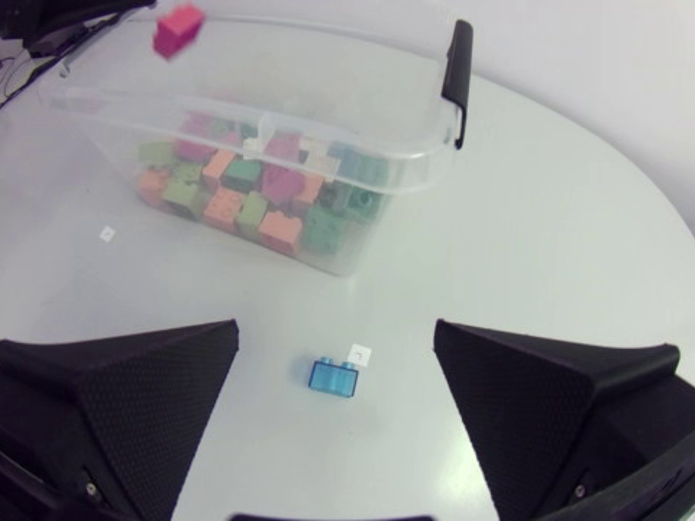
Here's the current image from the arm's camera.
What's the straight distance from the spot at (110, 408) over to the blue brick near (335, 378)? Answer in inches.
7.2

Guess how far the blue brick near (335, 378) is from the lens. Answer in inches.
8.5

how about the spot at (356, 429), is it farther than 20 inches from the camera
nope

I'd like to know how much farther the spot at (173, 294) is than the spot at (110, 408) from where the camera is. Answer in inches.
8.6

